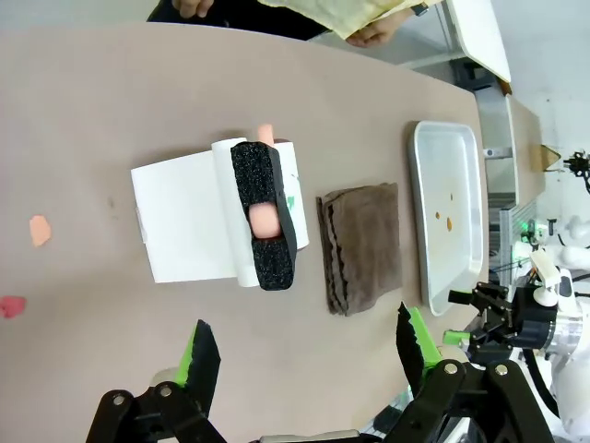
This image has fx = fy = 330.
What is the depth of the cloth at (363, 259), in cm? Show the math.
Actual size: about 17.2 cm
Endpoints: (356, 188), (368, 309)
Apparent size = sqrt((368 - 356)^2 + (309 - 188)^2) = 122 px
Depth = focal length * actual size / apparent size = 330 * 17.2 / 122 = 46.5 cm
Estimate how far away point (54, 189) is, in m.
0.216
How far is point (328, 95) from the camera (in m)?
0.413
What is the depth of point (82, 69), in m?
0.218
